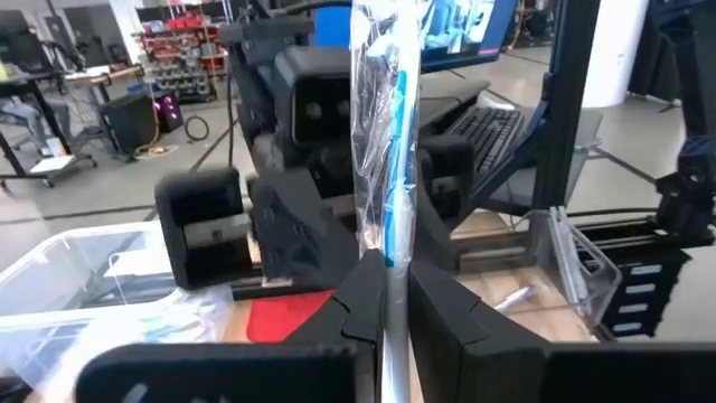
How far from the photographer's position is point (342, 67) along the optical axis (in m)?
0.195

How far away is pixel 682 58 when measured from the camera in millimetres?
509

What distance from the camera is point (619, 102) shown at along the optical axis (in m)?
3.888

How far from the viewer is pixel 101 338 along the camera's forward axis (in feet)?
1.331

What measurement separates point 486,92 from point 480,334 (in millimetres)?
1246

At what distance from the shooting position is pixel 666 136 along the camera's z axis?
320.4cm

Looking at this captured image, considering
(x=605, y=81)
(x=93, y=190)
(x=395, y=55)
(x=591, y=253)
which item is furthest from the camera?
(x=605, y=81)

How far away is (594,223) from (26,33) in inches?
168.93

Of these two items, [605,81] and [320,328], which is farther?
[605,81]

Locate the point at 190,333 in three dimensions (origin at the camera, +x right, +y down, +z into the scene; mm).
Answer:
(-210, 158, 443)

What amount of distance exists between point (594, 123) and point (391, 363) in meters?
1.045

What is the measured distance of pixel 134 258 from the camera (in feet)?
1.745

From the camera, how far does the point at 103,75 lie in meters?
3.826

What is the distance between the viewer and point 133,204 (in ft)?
9.380

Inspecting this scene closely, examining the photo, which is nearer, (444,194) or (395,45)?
(395,45)

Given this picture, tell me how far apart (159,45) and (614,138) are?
5.356 m

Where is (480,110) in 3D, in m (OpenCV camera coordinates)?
(0.338, -0.268, 1.023)

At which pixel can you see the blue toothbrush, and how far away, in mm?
[385, 168], 111 mm
